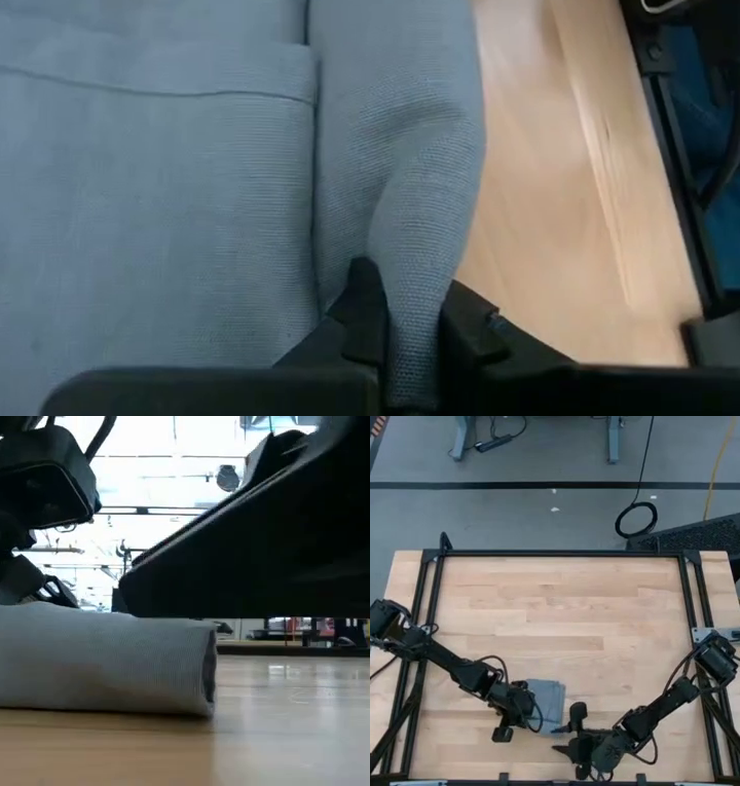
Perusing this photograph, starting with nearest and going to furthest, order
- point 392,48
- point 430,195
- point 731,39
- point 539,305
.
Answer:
point 430,195 → point 392,48 → point 539,305 → point 731,39

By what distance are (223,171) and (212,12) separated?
0.145 ft

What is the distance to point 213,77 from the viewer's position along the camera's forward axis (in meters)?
0.104

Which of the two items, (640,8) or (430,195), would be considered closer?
(430,195)

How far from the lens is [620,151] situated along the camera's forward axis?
0.545 feet

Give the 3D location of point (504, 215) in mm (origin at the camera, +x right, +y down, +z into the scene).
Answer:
(44, 3, 137)

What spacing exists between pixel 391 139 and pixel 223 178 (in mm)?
43

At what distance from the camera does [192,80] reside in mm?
103

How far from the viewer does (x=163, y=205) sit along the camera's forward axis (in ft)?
0.313

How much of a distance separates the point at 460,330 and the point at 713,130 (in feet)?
0.611

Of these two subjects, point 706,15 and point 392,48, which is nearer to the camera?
point 392,48

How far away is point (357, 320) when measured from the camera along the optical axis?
0.071m

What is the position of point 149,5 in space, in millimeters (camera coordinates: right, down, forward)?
(-56, -52, 104)

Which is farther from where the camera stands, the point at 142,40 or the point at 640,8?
the point at 640,8

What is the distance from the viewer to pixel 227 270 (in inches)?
3.81

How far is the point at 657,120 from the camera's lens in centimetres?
17.9

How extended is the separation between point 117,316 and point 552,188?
138mm

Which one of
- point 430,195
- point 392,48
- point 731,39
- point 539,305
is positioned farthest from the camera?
point 731,39

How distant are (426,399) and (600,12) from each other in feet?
0.570

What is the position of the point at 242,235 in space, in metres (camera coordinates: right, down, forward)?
(-0.031, 0.007, 0.099)

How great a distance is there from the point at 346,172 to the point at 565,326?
0.095 meters

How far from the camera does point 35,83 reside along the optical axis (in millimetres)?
90

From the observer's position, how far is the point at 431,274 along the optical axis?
8.4 centimetres
